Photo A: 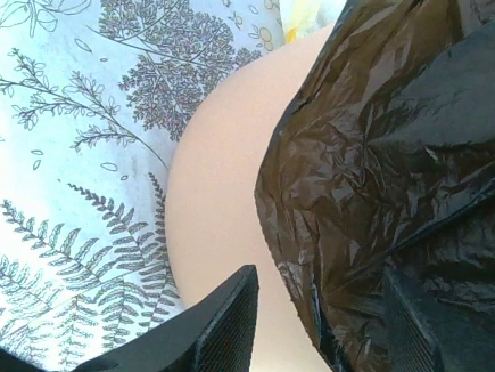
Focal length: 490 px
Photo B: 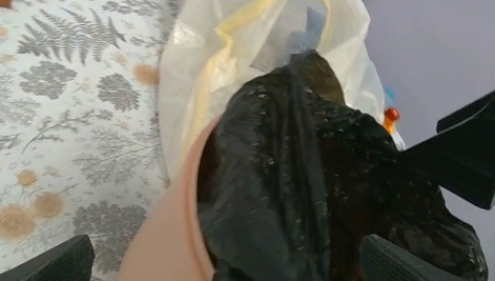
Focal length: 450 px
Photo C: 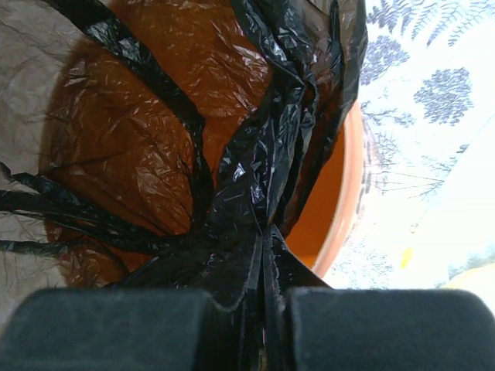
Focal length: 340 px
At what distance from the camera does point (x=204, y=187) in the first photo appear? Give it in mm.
Estimated at 236 mm.

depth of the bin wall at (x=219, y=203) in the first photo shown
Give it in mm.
I'd estimate 228 mm.

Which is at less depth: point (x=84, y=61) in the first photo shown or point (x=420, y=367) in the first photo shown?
The nearer one is point (x=420, y=367) in the first photo shown.

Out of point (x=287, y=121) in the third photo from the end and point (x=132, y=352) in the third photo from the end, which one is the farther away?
Point (x=287, y=121) in the third photo from the end is the more distant one.

